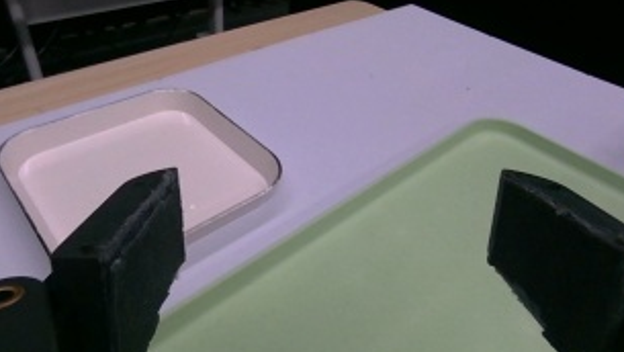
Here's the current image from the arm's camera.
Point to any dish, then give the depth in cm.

[138, 158], 32.6 cm

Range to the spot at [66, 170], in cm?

Around 30.7 cm.

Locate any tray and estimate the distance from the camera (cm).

[438, 279], 26.5 cm

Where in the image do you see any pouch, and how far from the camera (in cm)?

I can't find the pouch in this picture.

